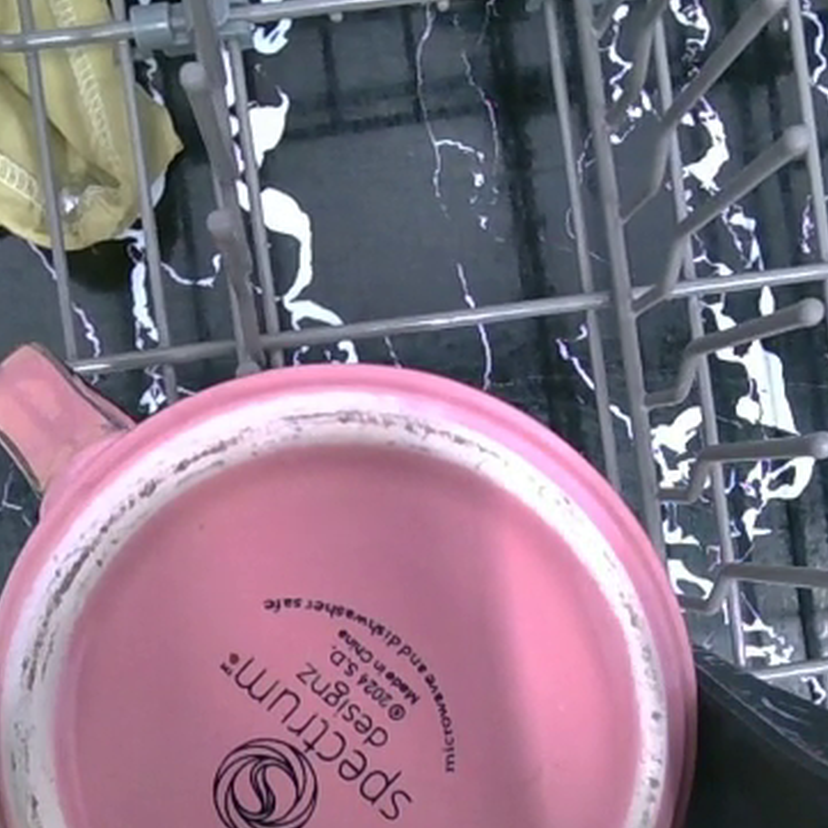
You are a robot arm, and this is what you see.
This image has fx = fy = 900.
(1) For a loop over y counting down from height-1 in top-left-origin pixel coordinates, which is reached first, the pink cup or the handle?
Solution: The pink cup.
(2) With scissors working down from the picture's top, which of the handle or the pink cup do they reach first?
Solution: The handle.
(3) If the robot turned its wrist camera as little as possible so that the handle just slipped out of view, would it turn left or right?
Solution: Right.
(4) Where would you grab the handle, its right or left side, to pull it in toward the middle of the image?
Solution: Right.
